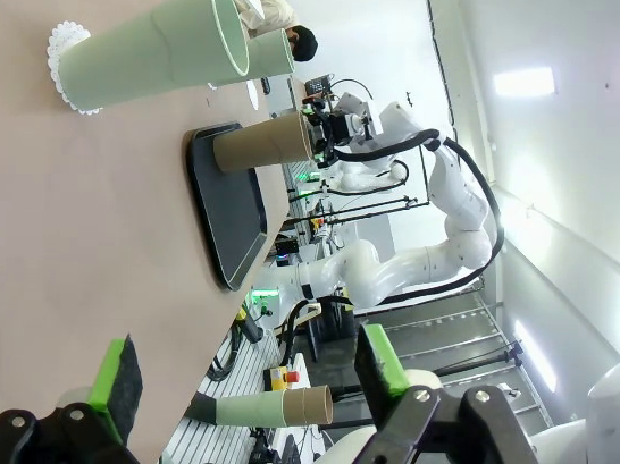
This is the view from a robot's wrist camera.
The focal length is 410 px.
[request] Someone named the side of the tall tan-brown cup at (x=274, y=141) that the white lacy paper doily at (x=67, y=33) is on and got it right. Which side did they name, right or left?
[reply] Left
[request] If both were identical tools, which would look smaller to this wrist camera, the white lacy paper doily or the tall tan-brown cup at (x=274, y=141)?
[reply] The tall tan-brown cup
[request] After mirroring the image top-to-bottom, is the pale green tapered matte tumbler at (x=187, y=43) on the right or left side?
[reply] Left
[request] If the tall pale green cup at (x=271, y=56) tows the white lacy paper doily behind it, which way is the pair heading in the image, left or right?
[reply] Right
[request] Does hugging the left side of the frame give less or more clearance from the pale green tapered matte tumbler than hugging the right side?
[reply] Less
